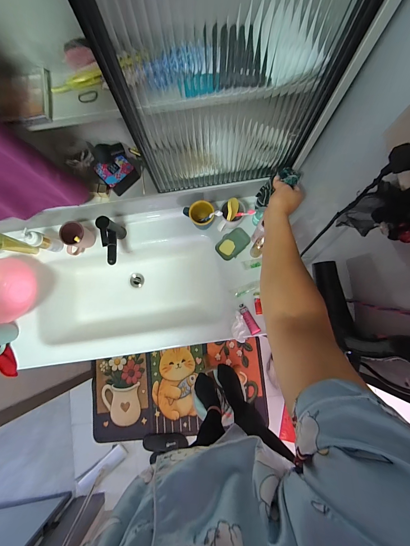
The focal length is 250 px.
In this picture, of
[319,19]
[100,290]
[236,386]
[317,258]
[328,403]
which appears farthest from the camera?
[236,386]

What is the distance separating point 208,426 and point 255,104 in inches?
49.55

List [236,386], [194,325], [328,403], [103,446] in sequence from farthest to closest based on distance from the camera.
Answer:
1. [103,446]
2. [236,386]
3. [194,325]
4. [328,403]

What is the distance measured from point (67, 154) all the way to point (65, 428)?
1.940 metres

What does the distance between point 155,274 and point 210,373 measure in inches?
25.16

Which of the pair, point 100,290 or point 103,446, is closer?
point 100,290

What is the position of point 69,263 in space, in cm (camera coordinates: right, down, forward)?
(-53.3, -3.6, 99.2)

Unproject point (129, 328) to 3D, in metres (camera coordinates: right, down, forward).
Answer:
(-0.295, 0.215, 0.981)

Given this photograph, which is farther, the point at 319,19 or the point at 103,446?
the point at 103,446

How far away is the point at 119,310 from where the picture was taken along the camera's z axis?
1063 millimetres

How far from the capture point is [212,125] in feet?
1.610

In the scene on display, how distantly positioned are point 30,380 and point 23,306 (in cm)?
87.3

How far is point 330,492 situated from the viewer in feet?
0.572

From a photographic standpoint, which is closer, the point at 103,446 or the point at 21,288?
the point at 21,288

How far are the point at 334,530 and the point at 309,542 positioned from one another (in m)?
0.018

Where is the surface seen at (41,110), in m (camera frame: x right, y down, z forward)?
(-0.226, -0.225, 0.349)

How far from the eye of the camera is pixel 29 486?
5.854ft

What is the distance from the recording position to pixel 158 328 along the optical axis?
970 millimetres

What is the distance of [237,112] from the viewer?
1.529ft

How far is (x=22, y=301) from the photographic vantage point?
0.977 m

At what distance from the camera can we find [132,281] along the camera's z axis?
107.2 centimetres

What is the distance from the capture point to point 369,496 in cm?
15.9

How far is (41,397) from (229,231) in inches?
45.36
